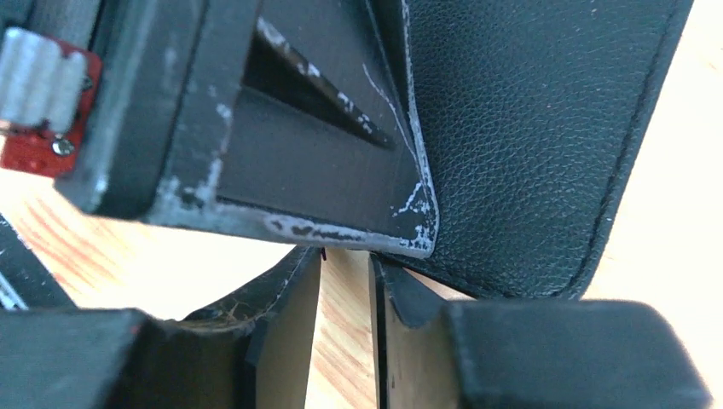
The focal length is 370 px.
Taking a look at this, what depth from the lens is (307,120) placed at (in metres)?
0.067

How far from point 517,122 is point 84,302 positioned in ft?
0.687

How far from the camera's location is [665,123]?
0.468 ft

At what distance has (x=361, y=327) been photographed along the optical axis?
0.151 meters

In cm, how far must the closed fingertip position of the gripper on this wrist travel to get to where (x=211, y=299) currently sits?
6.5

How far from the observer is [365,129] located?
0.078 meters

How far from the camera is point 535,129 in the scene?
146 millimetres

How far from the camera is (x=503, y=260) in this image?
14.2 cm

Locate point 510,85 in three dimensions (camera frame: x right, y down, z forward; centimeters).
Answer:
(6.2, -4.8, 14.9)

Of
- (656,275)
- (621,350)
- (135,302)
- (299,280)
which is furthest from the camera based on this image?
(135,302)

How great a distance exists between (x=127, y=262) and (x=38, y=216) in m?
0.055

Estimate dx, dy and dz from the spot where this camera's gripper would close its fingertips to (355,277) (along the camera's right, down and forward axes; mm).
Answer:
(5, 13, 4)

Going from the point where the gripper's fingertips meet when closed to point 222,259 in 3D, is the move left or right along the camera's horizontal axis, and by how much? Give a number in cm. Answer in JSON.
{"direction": "left", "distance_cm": 5.5}

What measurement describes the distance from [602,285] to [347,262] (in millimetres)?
100

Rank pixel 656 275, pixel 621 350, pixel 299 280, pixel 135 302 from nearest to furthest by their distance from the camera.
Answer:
pixel 621 350, pixel 299 280, pixel 656 275, pixel 135 302

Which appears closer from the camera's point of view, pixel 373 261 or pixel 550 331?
pixel 550 331

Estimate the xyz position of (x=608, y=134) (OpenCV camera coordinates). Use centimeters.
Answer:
(9.8, -2.7, 14.2)

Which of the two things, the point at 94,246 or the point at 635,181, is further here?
the point at 94,246

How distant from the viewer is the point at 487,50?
15.2 centimetres

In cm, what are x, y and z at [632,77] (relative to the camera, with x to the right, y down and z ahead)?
(10.8, -4.9, 14.2)

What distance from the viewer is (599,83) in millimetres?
144

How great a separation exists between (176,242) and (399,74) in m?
0.132

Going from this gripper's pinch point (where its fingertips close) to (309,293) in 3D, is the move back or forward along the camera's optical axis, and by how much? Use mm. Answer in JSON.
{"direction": "back", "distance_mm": 26}

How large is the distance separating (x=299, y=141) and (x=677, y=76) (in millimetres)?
162

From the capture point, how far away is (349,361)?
0.150 meters

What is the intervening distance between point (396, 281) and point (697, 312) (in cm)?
12.3

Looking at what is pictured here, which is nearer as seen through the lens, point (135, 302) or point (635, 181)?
point (635, 181)
